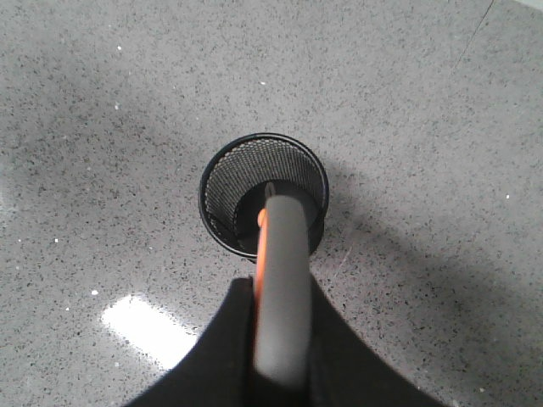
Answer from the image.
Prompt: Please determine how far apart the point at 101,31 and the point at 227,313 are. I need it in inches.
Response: 17.7

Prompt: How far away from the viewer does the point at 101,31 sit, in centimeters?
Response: 45.2

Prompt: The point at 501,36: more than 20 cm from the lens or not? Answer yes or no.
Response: yes

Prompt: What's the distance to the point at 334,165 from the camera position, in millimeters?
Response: 381

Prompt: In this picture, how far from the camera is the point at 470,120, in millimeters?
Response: 380

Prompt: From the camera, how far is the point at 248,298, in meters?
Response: 0.098

